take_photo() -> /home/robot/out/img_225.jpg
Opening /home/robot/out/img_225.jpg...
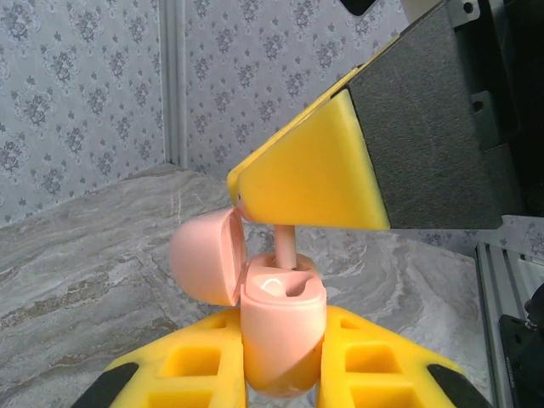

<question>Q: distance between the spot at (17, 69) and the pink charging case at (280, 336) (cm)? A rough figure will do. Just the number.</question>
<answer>63</answer>
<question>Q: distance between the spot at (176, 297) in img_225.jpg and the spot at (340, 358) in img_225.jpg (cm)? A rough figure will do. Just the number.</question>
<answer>40</answer>
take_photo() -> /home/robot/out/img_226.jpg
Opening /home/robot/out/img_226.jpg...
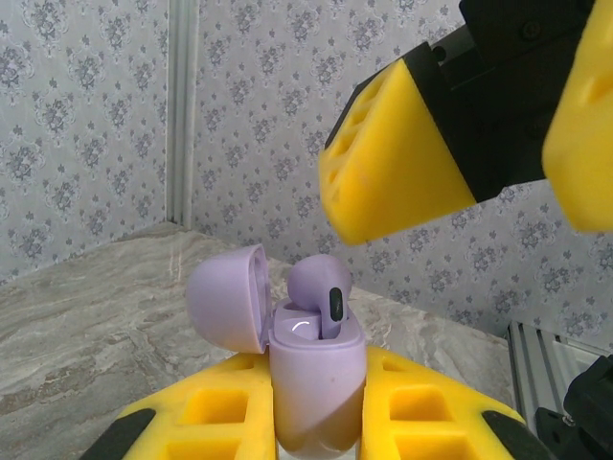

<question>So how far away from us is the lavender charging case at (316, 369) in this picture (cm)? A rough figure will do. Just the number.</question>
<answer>7</answer>
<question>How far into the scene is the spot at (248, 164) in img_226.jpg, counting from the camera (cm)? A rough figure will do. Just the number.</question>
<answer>81</answer>
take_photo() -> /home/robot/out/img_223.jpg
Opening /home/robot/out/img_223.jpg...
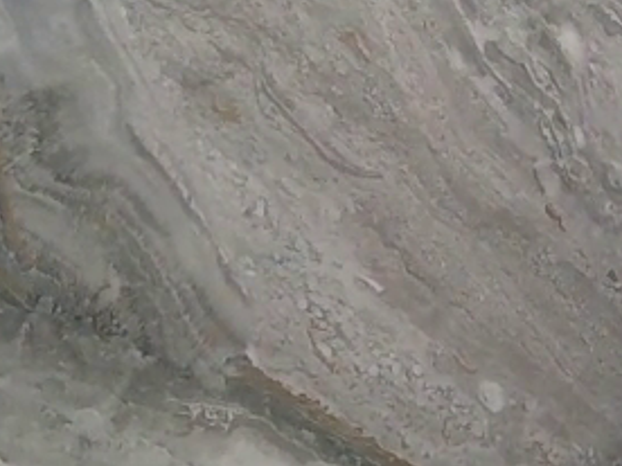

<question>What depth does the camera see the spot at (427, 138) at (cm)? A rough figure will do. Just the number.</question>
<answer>31</answer>
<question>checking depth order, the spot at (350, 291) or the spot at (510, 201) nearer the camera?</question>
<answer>spot at (350, 291)</answer>
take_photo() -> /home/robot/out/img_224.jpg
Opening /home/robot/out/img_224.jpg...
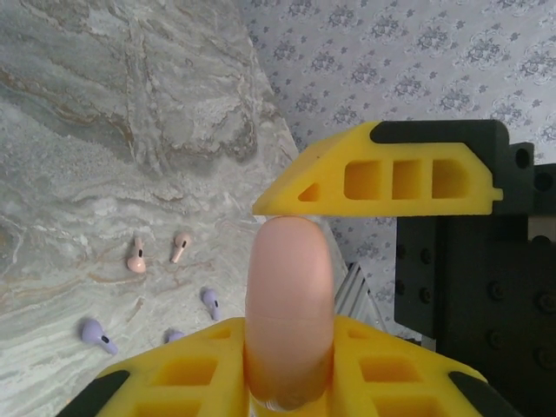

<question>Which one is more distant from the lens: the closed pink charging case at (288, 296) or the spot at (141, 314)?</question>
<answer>spot at (141, 314)</answer>
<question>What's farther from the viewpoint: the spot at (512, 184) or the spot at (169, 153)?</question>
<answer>spot at (169, 153)</answer>
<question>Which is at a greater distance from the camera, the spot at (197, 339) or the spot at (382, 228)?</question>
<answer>spot at (382, 228)</answer>
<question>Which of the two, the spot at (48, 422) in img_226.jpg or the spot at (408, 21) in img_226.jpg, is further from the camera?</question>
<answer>spot at (408, 21) in img_226.jpg</answer>
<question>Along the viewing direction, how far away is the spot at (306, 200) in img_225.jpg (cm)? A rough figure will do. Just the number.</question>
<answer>8</answer>
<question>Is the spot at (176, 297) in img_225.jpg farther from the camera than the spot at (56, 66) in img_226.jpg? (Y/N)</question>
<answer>N</answer>
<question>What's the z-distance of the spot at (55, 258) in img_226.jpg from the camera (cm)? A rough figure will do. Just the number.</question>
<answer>64</answer>
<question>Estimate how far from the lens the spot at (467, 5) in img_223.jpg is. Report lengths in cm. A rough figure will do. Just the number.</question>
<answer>35</answer>
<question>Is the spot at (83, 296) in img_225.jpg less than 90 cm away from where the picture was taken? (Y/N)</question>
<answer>Y</answer>
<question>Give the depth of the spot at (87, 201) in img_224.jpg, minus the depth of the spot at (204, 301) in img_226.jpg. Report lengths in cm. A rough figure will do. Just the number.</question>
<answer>21</answer>
